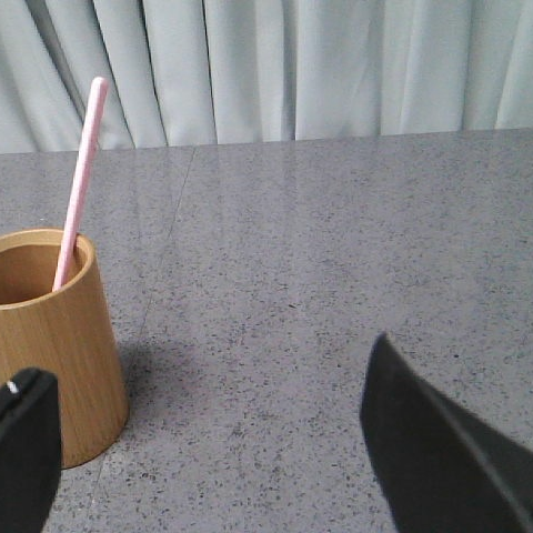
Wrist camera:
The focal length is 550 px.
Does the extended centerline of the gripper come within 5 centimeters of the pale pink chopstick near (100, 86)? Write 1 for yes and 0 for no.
0
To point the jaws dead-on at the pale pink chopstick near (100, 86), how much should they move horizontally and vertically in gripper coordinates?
left 6.0 centimeters, up 5.1 centimeters
